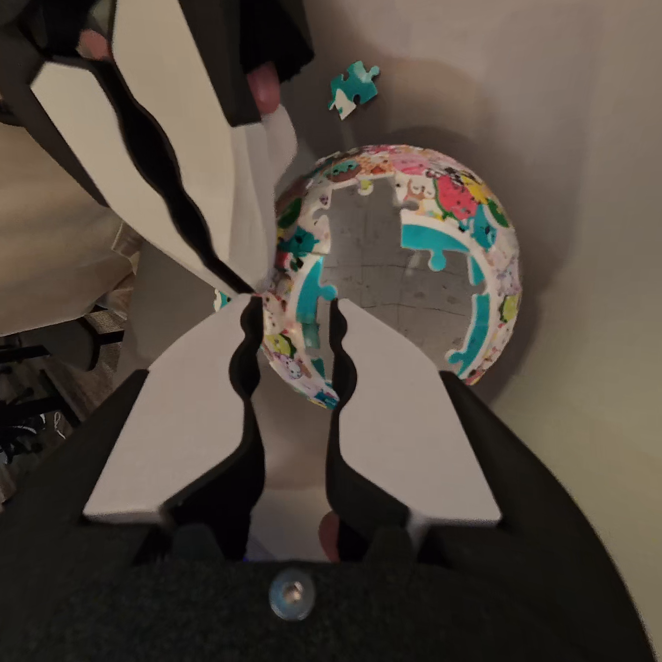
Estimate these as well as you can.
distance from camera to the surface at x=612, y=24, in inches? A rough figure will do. About 7 in.
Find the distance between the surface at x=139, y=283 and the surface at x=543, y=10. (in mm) I get 408 mm.
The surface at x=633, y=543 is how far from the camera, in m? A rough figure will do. 0.21 m or so.
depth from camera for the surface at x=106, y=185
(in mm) It's about 123 mm away.
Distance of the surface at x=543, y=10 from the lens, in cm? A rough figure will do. 20 cm from the camera.
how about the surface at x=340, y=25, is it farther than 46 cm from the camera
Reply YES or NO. NO
